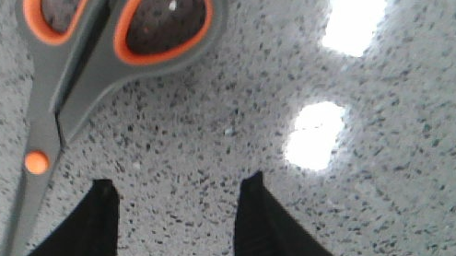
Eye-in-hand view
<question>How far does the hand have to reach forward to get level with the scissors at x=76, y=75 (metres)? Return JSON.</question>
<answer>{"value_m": 0.08}</answer>
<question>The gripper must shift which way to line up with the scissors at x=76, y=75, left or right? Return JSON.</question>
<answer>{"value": "left"}</answer>
